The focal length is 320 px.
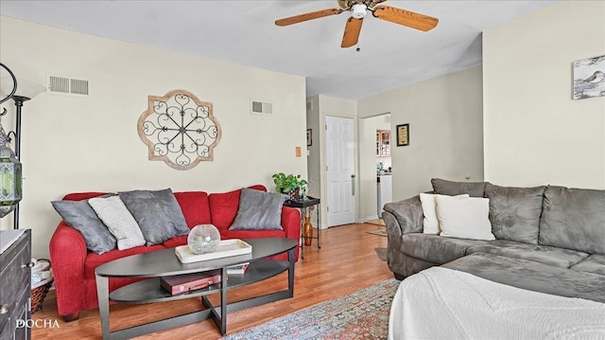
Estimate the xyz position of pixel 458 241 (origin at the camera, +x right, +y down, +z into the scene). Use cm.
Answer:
(127, 58, 259)

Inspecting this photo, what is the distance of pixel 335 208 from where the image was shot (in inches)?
227

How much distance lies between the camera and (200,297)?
8.61ft

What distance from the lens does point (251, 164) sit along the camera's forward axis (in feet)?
13.7

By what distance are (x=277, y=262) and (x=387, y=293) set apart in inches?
37.1

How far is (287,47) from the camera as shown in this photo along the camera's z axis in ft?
11.6

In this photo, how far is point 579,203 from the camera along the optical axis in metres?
2.35

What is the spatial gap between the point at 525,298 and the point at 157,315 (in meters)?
2.27

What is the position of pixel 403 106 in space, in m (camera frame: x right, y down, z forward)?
(1.65, -1.04, 5.21)

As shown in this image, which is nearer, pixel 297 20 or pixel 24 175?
pixel 297 20

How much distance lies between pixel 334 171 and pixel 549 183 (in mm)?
3336

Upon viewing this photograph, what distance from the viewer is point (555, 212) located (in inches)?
96.5

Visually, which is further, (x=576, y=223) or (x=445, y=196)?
(x=445, y=196)

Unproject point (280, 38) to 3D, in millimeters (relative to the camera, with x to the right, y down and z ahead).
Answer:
(-230, -1358, 3289)

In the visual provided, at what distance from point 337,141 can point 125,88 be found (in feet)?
11.6

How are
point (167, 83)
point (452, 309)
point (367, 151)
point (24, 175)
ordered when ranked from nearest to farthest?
point (452, 309)
point (24, 175)
point (167, 83)
point (367, 151)

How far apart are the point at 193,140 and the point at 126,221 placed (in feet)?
4.42

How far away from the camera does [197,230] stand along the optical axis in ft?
7.14

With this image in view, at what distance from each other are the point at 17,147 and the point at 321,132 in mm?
4011

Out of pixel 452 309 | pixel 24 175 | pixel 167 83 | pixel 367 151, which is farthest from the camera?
pixel 367 151

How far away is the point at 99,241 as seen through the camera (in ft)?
7.90

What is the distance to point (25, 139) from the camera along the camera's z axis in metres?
2.83
